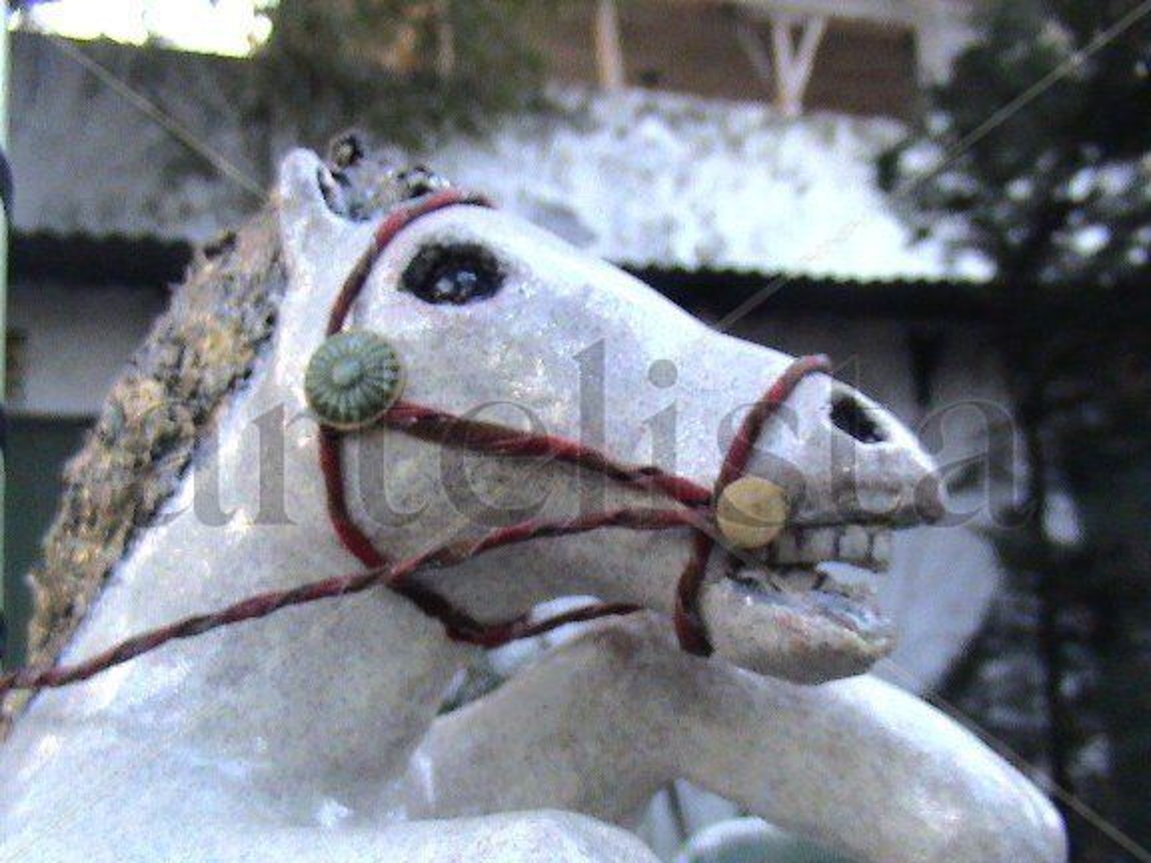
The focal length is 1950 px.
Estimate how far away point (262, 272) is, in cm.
48.5
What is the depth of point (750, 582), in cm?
43.9
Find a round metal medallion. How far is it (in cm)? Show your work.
Location: (352, 380)
Edges: (318, 416), (386, 342)
Size in pixels = √((386 - 318)² + (416 - 342)²) = 100 px
True size ≈ 2.3 cm
Distance from the camera = focal length · true size / size in pixels = 1950 · 2.3 / 100 = 44.9 cm
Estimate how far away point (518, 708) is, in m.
0.512
